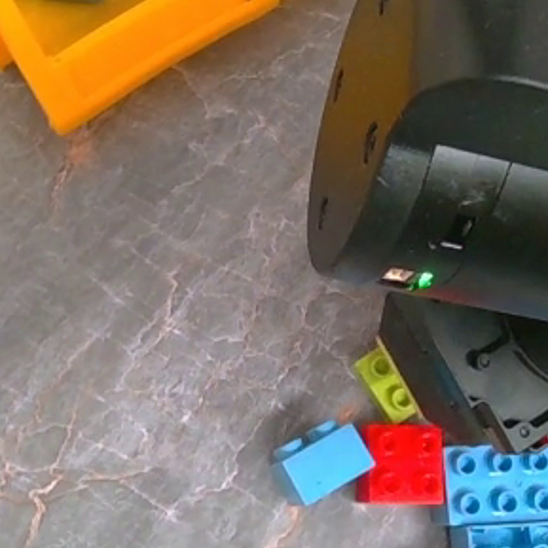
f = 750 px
For the light blue plastic brick at (313, 465), the width is 22mm.
Measured from the camera, the lime green lego at (374, 372) is 318mm away.
The picture puts the light blue plastic brick at (313, 465) at a depth of 285mm.
